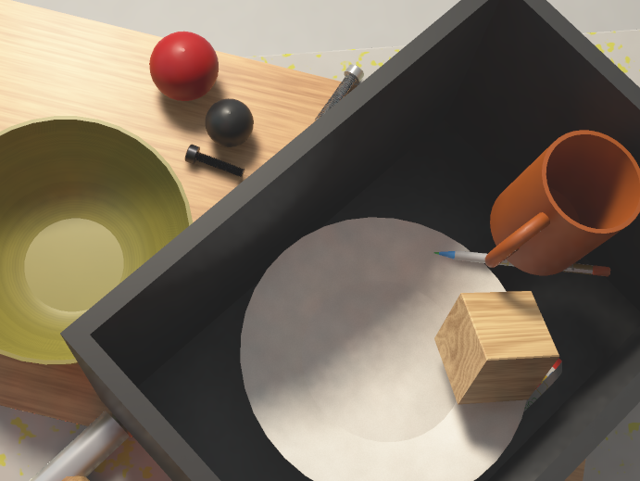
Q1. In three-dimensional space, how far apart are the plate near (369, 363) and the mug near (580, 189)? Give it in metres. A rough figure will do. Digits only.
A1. 0.20

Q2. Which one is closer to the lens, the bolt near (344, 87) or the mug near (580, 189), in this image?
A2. mug

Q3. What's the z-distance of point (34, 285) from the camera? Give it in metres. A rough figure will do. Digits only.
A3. 0.86

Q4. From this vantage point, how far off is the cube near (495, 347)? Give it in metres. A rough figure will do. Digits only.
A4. 0.72

